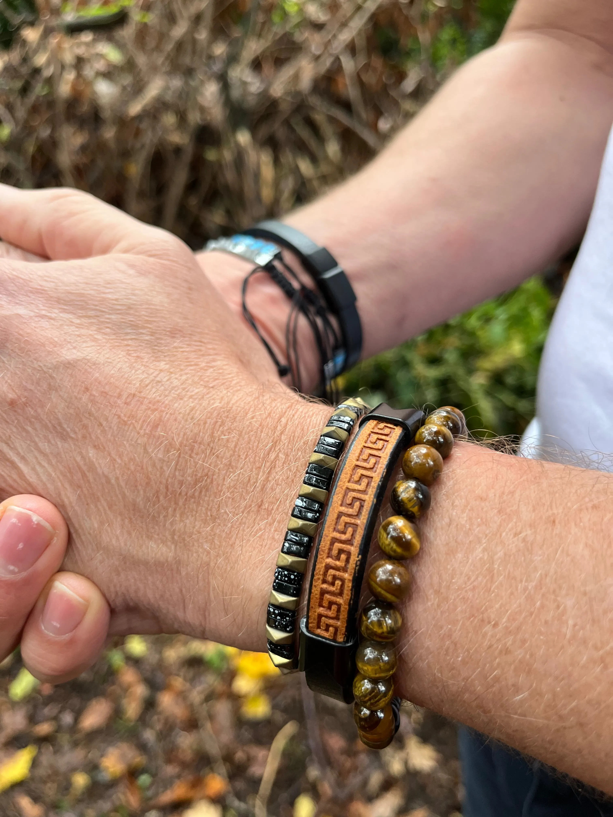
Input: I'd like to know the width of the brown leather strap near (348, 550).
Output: About 0.011m across.
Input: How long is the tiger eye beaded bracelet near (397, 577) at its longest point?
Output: Probably 0.075m.
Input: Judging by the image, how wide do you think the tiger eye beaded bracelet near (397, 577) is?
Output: Around 0.009m across.
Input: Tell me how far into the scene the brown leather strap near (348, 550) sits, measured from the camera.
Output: The brown leather strap near (348, 550) sits about 0.177m away.
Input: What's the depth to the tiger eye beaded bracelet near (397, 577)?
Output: The depth is 0.172m.
